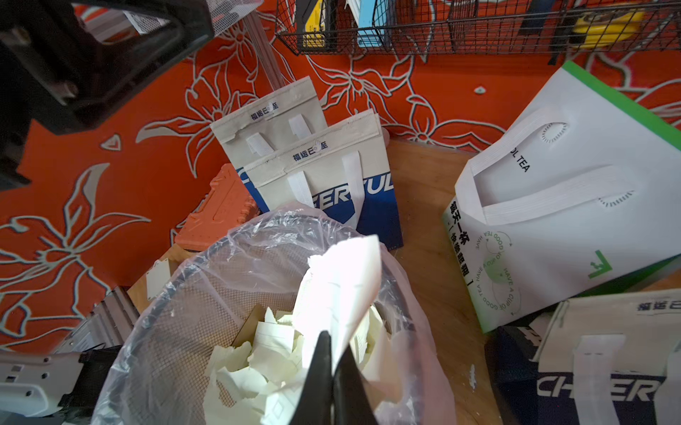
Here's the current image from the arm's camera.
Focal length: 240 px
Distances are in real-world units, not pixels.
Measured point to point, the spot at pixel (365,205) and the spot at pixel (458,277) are 20.7 cm apart.
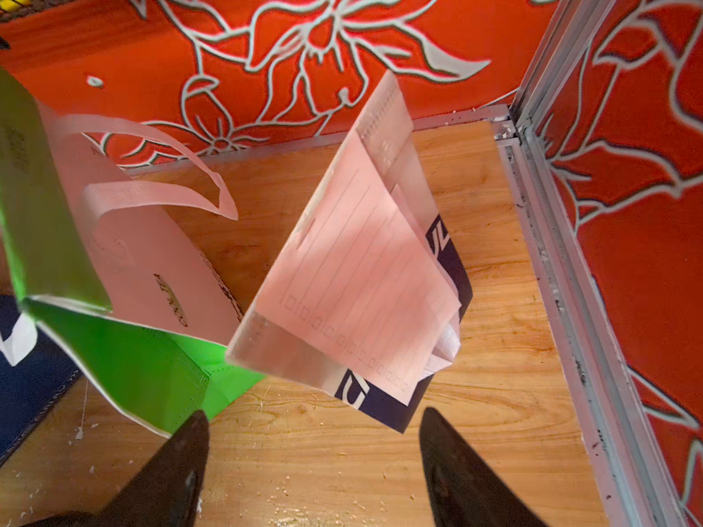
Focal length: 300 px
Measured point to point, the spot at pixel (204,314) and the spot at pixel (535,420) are 31.0 cm apart.
